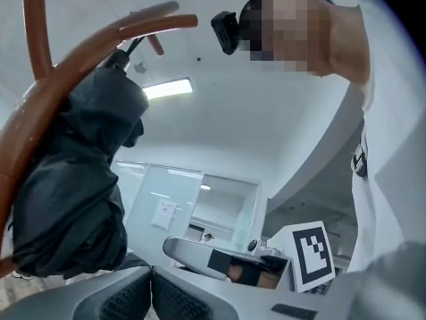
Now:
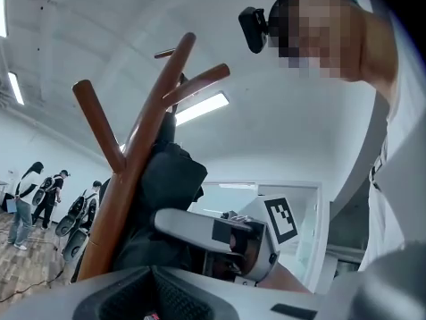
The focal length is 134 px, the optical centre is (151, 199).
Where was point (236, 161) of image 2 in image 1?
[188, 149]
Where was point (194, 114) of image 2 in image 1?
[156, 94]
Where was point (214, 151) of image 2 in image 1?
[171, 137]
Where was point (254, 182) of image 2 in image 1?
[201, 171]
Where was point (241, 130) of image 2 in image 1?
[199, 121]
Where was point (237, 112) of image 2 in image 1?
[199, 103]
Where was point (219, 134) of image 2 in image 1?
[177, 121]
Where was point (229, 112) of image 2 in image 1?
[192, 101]
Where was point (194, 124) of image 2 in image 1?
[154, 105]
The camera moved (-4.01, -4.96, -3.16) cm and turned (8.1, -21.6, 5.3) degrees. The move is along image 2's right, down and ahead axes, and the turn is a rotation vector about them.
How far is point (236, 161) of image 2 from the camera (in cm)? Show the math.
In image 1: (188, 149)
Lens distortion: too large to triangulate
Estimated depth ≈ 251.5 cm
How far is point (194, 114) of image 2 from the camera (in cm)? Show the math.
In image 1: (156, 94)
Lens distortion: too large to triangulate
Estimated depth ≈ 188.3 cm
